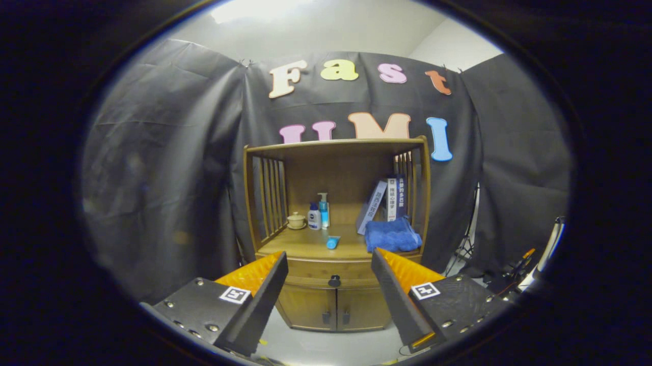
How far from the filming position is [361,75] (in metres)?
0.798

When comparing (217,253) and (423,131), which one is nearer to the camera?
(217,253)

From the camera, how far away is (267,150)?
46.9 cm

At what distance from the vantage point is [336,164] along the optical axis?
0.794 metres

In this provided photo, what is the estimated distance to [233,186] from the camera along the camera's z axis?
2.661 ft

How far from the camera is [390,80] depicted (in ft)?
2.613

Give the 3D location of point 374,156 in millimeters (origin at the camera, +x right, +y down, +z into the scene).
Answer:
(217, -186, 772)

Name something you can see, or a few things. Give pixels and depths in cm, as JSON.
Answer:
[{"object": "white-and-blue bottle", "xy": [314, 217], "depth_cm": 71.9}, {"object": "dark round knob", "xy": [334, 281], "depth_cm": 41.9}, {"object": "small blue tube", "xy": [333, 243], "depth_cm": 51.6}, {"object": "folded blue towel", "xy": [392, 235], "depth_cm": 46.7}, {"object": "countertop", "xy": [301, 247], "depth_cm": 53.5}]

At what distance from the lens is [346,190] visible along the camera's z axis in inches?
31.33

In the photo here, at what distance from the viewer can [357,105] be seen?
31.79 inches

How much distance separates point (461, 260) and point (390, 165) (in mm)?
1330

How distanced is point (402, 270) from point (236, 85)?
4.008 feet

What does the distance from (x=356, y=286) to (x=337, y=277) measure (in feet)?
0.274

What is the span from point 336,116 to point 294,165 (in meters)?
0.381

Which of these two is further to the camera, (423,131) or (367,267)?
(423,131)

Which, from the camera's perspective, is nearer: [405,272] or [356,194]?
[405,272]

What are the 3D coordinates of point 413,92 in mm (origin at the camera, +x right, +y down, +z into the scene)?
(543, -728, 800)

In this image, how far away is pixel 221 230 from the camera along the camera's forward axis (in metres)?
0.740
